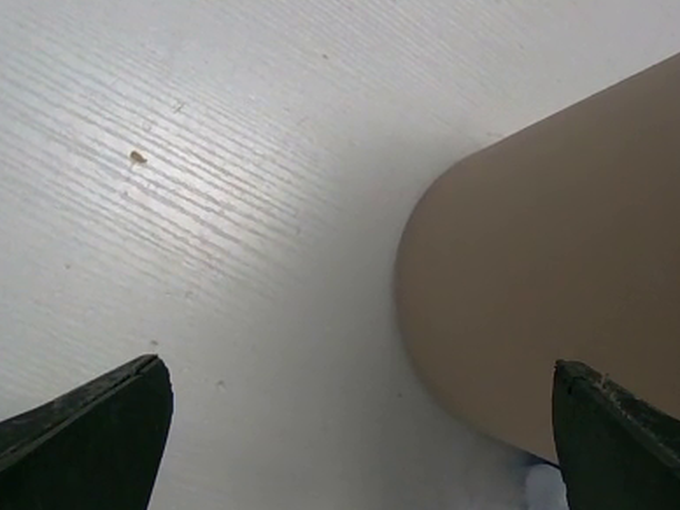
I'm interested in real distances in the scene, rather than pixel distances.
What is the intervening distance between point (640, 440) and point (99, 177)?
0.255 metres

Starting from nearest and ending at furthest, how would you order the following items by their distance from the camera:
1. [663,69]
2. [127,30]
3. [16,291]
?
[663,69] < [16,291] < [127,30]

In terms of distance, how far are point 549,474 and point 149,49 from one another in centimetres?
27.8

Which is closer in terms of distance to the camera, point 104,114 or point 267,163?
point 104,114

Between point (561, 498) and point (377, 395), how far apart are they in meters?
0.108

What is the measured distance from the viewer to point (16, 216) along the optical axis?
284 millimetres

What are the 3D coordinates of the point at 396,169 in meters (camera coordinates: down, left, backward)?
(-0.043, -0.029, -0.346)

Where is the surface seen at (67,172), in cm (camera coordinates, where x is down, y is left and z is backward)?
(-3.4, 11.2, -29.2)

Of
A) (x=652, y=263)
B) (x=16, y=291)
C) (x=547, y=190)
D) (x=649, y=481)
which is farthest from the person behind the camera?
(x=16, y=291)

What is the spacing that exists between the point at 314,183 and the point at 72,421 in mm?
235

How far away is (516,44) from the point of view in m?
0.378

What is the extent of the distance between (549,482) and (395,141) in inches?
7.51

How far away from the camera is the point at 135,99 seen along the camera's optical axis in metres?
0.304

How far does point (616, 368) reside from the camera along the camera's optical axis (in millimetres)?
191

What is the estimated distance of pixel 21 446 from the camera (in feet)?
0.309

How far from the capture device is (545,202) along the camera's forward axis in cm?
22.8

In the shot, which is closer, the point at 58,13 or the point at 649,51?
the point at 58,13

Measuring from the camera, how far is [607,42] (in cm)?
40.3

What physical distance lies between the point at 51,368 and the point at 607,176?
0.225 m

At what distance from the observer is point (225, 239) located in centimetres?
31.3

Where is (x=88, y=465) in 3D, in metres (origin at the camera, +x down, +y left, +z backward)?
(0.034, 0.040, -0.110)

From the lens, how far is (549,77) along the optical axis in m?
0.385

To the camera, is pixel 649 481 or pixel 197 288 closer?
pixel 649 481
